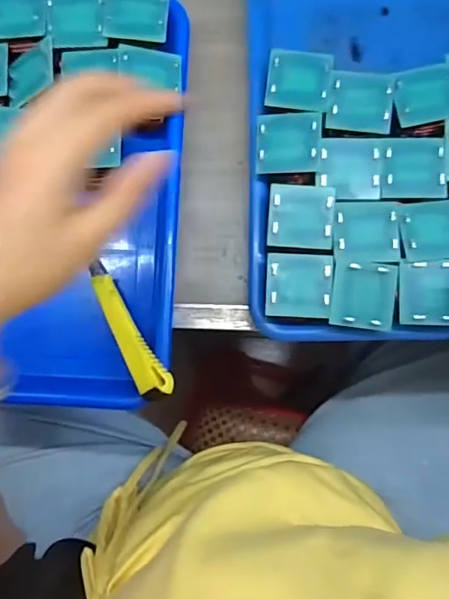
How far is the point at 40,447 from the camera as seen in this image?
513mm

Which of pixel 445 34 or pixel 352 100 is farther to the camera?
pixel 445 34

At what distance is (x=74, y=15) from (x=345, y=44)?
0.222m

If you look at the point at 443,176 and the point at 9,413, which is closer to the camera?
the point at 443,176

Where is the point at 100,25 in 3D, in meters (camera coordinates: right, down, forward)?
(-0.094, -0.206, 0.361)

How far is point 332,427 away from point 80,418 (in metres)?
0.290

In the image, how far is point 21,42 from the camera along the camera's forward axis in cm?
37.2

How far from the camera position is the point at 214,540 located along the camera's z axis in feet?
0.762

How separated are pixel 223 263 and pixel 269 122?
113 millimetres

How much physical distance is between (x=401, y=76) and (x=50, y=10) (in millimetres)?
268

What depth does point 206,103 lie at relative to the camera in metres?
0.410

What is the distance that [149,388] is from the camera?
339mm

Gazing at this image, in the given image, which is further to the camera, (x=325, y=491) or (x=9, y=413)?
(x=9, y=413)

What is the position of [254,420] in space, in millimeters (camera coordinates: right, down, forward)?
(38, 153, 606)

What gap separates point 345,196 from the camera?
347 mm

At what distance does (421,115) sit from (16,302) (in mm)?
304

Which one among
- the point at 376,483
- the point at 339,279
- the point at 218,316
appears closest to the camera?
the point at 339,279

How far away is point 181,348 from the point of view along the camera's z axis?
80.2 centimetres

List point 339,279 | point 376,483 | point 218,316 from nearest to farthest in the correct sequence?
point 339,279 < point 218,316 < point 376,483

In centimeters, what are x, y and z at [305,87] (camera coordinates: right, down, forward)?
(6.0, -15.6, 35.3)

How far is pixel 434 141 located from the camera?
1.149 ft

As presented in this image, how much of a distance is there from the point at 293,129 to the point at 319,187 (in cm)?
4.7

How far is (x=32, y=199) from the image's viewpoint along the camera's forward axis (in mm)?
205
